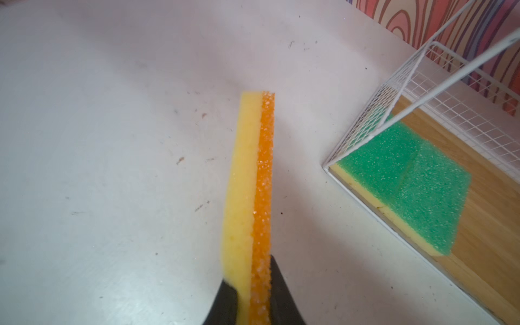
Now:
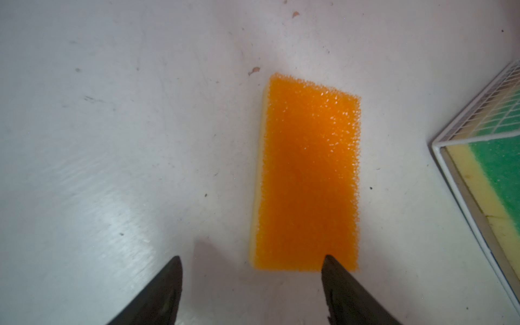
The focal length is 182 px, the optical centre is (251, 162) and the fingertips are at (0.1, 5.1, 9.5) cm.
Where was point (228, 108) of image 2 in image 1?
[165, 190]
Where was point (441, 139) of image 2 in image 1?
[328, 161]
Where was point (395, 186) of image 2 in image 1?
[301, 206]
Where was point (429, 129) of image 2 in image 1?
[320, 155]
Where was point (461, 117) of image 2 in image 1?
[343, 140]
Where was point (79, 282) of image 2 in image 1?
out of view
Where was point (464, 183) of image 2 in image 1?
[352, 188]
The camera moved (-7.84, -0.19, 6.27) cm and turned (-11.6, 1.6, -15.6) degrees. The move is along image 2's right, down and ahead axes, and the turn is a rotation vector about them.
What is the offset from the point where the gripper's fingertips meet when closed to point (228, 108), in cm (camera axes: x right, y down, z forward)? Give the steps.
In image 1: (165, 190)
Lens distortion: small
Corrected for the turn = (165, 190) rotated by (11.6, -1.6, 15.6) degrees = (159, 128)
Shift in x = 159 - 228 = -69 px
Pixels from centre = 159 - 251 = -92 px
Depth = (focal length * move right - pixels from centre * move ahead) / shift = (182 * (-7.84) - (-92) * 6.27) / (-69) = (-1426.88 - (-576.84)) / (-69) = -850.04 / (-69) = 12.3 cm
Right of the camera ≈ -1.6 cm
Down from the camera ≈ -3.4 cm
Offset = (right, down, depth) - fingertips = (-1.6, -3.4, 12.3) - (0.1, 5.1, 9.5) = (-1.7, -8.5, 2.8) cm
If I closed now, would that point be between the fingertips? no
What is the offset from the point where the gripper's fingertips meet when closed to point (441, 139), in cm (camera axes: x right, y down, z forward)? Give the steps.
In image 1: (328, 161)
Lens distortion: small
Corrected for the turn = (328, 161) rotated by (11.6, -1.6, 15.6) degrees = (325, 145)
Shift in x = 325 - 441 = -116 px
Pixels from centre = 325 - 251 = 74 px
Depth = (focal length * move right - pixels from centre * move ahead) / shift = (182 * (-7.84) - 74 * 6.27) / (-116) = (-1426.88 - 463.98) / (-116) = -1890.86 / (-116) = 16.3 cm
Right of the camera ≈ 17.1 cm
Down from the camera ≈ -1.9 cm
Offset = (right, down, depth) - fingertips = (17.1, -1.9, 16.3) - (0.1, 5.1, 9.5) = (17.0, -7.0, 6.8) cm
If I closed now, would that point be between the fingertips? no
